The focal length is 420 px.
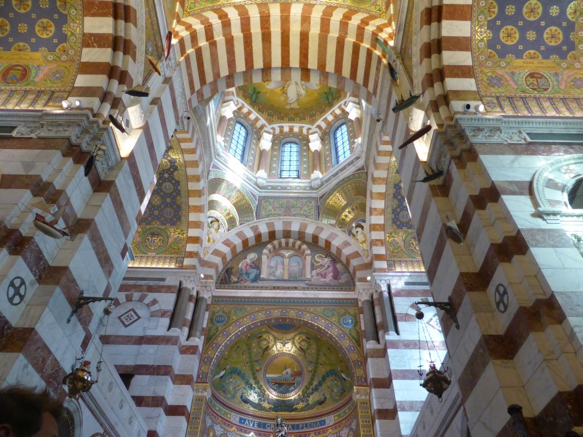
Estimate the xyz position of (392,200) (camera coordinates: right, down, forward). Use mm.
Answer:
(3006, -534, 12617)

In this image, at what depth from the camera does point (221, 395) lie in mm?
11625

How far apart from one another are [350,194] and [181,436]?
862 centimetres

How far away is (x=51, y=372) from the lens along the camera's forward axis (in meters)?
4.73

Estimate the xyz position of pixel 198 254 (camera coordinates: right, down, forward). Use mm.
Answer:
(-2648, 1035, 12141)

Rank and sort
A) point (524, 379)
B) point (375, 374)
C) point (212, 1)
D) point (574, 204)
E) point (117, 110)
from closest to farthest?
point (524, 379) < point (574, 204) < point (117, 110) < point (212, 1) < point (375, 374)

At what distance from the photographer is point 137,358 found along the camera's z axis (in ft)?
32.3

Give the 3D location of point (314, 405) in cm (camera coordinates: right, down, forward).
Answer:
(64, 525, 1186)

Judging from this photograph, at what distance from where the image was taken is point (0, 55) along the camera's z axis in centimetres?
683

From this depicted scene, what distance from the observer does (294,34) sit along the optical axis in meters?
8.95

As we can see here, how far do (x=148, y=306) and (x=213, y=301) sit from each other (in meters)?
2.03

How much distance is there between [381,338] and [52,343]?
8.11 meters

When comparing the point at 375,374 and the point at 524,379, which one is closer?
the point at 524,379

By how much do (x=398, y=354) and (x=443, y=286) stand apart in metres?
5.22

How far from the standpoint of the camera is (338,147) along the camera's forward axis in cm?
1611

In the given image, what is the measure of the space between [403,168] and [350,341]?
19.6 ft

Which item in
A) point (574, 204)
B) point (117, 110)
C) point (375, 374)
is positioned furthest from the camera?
point (375, 374)

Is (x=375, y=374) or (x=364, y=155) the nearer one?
(x=375, y=374)

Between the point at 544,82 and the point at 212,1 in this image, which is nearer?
the point at 544,82

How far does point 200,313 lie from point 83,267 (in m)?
6.44

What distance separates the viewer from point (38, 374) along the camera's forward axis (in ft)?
14.8

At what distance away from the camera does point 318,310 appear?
12.2 m

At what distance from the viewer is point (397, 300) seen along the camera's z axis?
11164 mm
